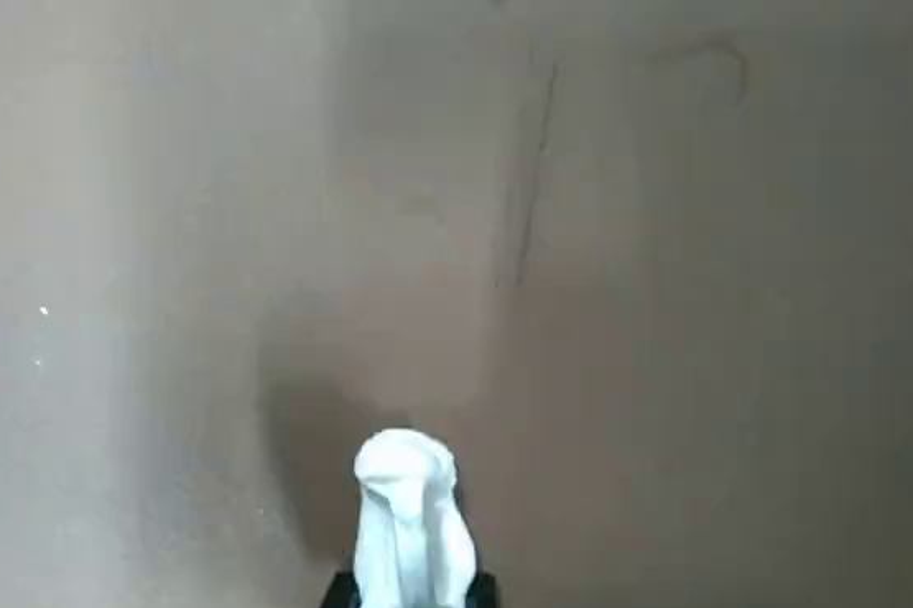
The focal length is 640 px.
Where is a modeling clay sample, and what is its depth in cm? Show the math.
Pixel: (405, 556)
Edge pixels: (354, 562), (476, 562)
Apparent size = 476 - 354 = 122 px
Actual size: about 2.7 cm
Distance from the camera = focal length * actual size / apparent size = 640 * 2.7 / 122 = 14.2 cm
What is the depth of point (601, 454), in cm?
15.0
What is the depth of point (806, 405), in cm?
14.6
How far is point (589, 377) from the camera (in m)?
0.145
